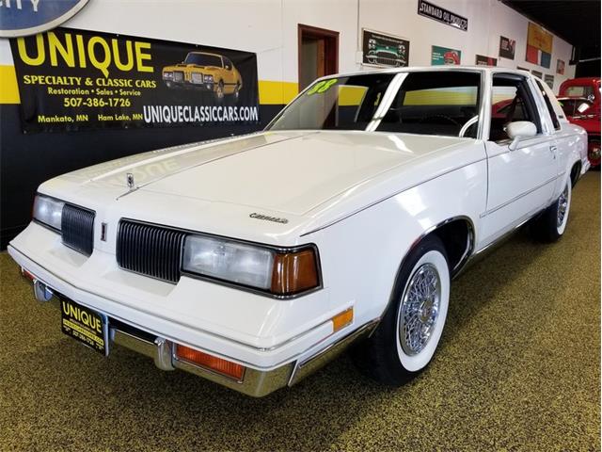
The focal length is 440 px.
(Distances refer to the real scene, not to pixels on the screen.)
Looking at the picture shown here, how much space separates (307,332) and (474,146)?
1.39 m

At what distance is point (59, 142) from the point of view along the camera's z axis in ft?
13.6

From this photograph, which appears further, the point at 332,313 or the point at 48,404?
the point at 48,404

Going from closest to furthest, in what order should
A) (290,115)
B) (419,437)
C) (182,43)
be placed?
1. (419,437)
2. (290,115)
3. (182,43)

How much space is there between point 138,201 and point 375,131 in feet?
4.81

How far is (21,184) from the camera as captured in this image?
3.97 m

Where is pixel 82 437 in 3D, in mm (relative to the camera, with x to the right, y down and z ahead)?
(-809, 781, 1631)

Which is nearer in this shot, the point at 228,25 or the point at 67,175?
the point at 67,175

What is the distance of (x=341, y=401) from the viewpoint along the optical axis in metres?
1.82

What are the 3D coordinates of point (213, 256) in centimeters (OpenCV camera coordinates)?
(-26, 9, 133)

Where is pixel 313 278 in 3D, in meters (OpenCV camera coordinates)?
(0.04, 0.15, 1.28)

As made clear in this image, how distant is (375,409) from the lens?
5.81 ft

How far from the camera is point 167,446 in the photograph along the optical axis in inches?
62.2

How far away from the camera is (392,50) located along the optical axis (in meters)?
8.27

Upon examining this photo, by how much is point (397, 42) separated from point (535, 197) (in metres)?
6.31

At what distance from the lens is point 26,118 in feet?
12.8

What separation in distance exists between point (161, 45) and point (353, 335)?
4.41 meters

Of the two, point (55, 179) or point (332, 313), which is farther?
point (55, 179)

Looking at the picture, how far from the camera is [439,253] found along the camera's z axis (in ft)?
6.28

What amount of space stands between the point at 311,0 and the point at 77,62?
371cm

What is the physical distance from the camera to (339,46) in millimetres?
7156

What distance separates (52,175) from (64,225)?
2.79 meters

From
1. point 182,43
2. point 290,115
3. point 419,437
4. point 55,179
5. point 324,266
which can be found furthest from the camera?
point 182,43
